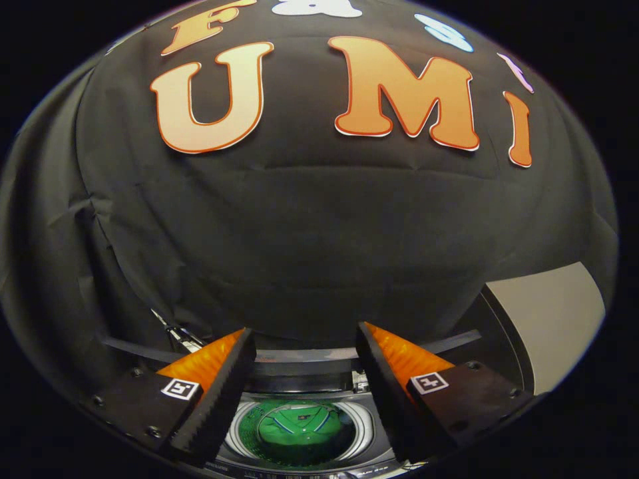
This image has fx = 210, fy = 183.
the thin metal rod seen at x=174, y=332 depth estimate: 0.62 m.
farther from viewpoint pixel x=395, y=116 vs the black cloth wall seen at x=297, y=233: The black cloth wall seen at x=297, y=233.
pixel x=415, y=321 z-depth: 0.68 m.
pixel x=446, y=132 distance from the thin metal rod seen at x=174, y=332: 1.14 m.
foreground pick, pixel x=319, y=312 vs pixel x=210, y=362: Pixel x=210, y=362.
